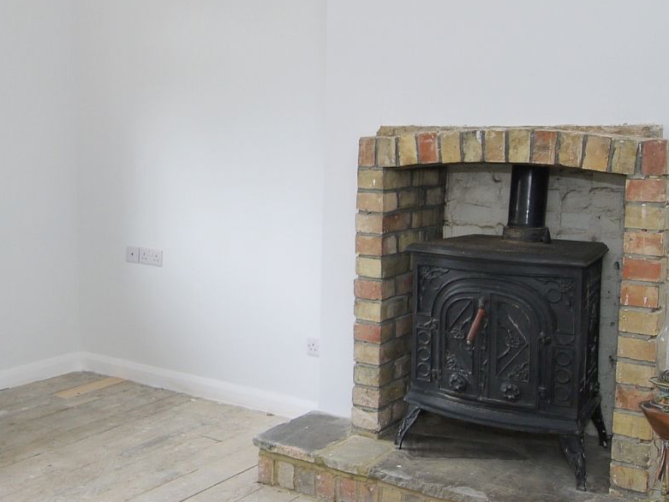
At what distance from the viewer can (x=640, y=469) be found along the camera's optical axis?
3.13 m

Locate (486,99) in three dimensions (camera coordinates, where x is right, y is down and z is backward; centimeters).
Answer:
(52, -55, -343)

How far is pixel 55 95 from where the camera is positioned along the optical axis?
4.73 m

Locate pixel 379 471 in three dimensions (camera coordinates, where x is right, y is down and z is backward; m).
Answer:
(0.13, 0.75, -3.23)

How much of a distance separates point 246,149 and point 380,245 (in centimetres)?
114

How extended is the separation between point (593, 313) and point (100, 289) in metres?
2.67

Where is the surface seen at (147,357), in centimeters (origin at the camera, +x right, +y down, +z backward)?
(-101, 57, -478)

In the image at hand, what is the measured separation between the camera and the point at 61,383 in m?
4.68

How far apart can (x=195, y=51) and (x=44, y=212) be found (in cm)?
122

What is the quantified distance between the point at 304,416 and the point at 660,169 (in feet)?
5.27

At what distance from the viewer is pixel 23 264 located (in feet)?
15.1

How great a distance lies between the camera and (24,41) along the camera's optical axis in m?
4.51

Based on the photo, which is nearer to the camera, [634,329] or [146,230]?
[634,329]

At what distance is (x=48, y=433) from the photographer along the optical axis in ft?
12.8

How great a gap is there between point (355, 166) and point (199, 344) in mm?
1467

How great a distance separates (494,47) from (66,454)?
231 cm

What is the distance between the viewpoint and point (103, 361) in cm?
491

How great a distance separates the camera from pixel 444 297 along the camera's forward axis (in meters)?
3.32

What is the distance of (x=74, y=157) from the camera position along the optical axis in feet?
16.0
